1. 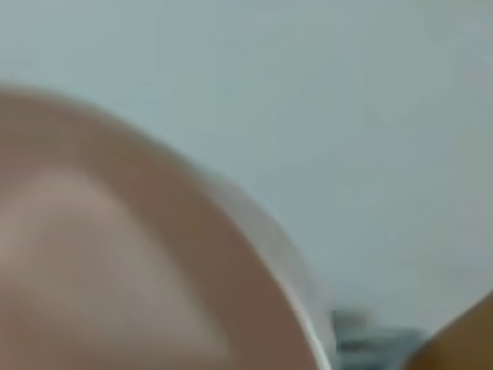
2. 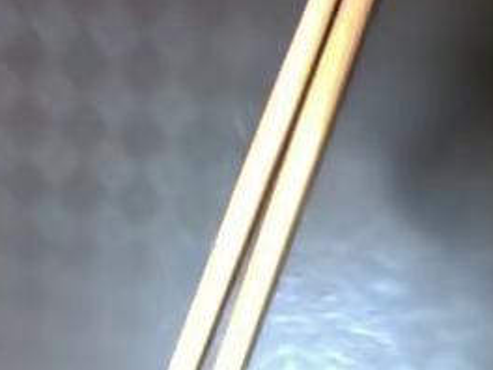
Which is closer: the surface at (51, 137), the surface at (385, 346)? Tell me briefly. Pretty sure it's the surface at (385, 346).
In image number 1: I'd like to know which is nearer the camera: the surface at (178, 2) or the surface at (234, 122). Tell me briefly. Pretty sure it's the surface at (178, 2).
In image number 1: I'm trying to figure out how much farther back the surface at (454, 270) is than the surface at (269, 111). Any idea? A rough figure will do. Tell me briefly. The gap is 186 mm.
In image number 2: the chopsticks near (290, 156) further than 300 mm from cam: no
